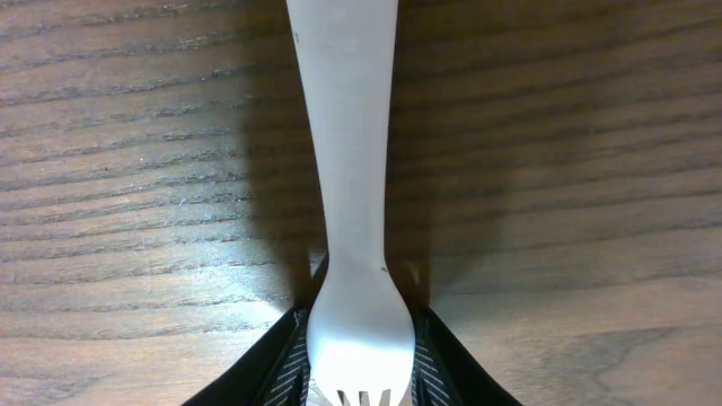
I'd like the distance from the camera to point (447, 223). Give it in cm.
approximately 8.3 centimetres

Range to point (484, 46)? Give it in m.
approximately 0.067 metres

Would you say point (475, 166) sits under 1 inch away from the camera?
no

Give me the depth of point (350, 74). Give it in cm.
approximately 6.5 centimetres

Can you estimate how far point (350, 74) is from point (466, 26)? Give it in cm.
approximately 2.3 centimetres

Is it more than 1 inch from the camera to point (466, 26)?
yes

